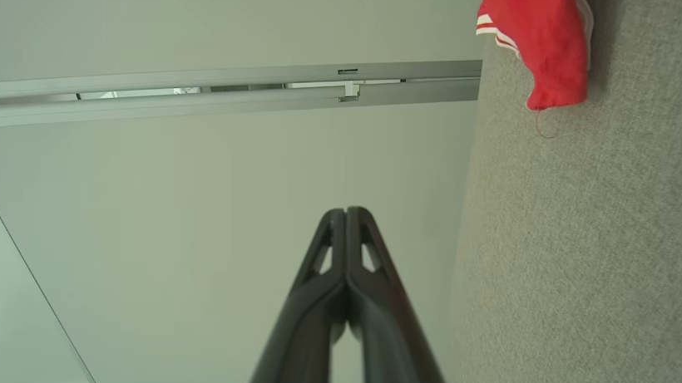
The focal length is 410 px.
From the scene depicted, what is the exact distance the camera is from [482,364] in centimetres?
35.7

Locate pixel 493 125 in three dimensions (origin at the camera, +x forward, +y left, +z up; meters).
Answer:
(0.296, -0.110, 0.047)

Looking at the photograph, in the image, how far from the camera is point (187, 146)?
0.51 meters

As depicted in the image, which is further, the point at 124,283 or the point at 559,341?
the point at 124,283

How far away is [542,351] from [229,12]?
0.43m

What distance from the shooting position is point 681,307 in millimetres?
153

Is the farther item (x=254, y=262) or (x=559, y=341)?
(x=254, y=262)

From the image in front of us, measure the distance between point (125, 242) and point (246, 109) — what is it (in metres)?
0.27

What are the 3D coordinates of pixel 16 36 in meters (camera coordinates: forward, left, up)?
(0.441, 0.365, 0.174)

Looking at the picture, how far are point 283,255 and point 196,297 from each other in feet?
0.52

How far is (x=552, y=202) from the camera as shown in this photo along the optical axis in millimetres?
229

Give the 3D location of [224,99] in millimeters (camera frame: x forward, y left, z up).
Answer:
(485, 138, 110)

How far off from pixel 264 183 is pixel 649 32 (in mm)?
444

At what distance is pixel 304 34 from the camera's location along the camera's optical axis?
0.46 m

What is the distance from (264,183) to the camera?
0.54 meters

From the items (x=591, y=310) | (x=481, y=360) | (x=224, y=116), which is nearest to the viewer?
(x=591, y=310)

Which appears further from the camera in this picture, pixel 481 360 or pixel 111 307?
pixel 111 307

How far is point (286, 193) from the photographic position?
0.55 meters

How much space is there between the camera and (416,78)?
1.842 feet

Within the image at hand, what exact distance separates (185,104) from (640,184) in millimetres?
452

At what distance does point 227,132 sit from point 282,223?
0.15 meters

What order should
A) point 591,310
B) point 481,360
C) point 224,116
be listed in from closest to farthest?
point 591,310
point 481,360
point 224,116

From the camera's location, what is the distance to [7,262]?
0.59 m
